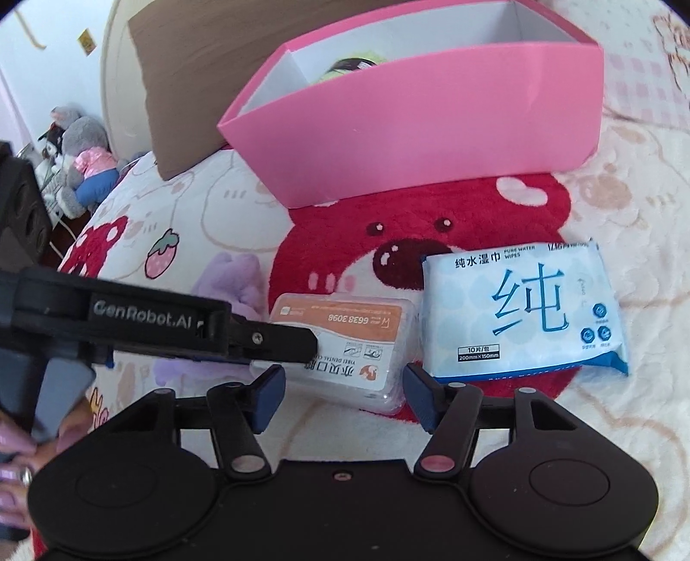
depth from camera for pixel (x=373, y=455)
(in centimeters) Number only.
16.2
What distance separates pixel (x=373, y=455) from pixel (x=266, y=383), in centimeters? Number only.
9.0
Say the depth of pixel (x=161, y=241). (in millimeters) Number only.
379
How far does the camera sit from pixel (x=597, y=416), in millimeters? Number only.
123
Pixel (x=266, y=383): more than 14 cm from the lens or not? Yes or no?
No.
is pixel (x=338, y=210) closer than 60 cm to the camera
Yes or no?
Yes.
